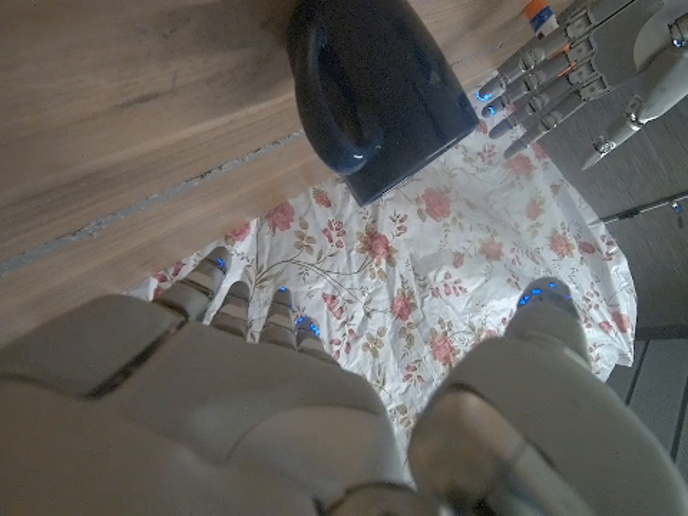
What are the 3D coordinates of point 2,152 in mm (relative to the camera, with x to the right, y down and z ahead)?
(-152, -43, 134)

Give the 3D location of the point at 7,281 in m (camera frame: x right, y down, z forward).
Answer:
(-0.256, 0.017, 0.226)

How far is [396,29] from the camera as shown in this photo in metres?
0.160

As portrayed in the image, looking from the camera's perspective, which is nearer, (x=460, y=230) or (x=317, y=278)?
(x=317, y=278)

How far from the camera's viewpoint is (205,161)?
26.3cm

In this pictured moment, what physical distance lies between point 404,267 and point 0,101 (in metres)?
0.626

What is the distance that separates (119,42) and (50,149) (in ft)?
0.217

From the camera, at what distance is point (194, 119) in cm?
20.5

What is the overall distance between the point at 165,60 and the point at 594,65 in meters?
0.419

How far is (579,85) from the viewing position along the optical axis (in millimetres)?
382

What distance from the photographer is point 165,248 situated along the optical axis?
0.401 meters

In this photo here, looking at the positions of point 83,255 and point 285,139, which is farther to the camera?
point 285,139

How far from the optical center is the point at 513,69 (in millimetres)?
388

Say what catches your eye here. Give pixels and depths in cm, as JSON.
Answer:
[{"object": "mug", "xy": [377, 79], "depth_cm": 16.5}]

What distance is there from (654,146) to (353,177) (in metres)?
1.772

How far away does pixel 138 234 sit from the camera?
12.02 inches

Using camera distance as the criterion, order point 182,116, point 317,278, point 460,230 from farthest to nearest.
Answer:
point 460,230 > point 317,278 > point 182,116

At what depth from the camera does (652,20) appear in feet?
1.085
